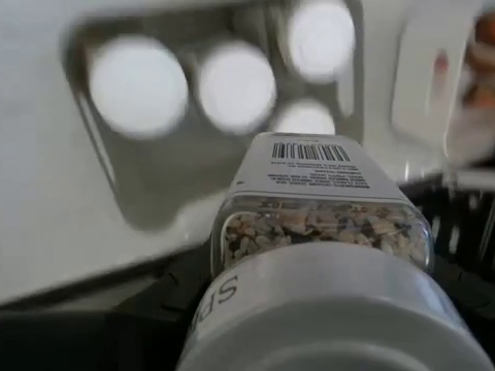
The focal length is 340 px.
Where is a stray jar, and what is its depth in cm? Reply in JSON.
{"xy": [314, 194], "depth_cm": 8.1}
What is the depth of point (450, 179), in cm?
46.0
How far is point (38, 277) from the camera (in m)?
0.294
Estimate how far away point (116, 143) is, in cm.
27.1
